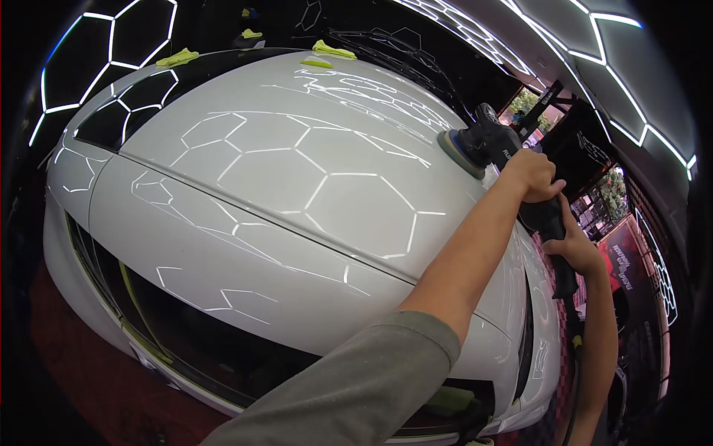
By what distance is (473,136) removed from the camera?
15.45 inches

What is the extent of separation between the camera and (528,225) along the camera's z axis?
313 millimetres

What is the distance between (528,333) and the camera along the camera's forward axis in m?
0.809

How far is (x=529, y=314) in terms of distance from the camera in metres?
0.916

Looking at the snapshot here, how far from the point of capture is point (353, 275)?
0.269 meters

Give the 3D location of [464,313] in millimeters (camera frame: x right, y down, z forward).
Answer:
(84, 62, 152)

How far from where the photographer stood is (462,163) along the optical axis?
0.409 m

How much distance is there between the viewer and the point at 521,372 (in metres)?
0.658

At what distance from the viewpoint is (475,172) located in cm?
42.1

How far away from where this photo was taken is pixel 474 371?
0.258 metres

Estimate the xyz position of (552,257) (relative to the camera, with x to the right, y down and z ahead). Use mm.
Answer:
(314, 41, 260)
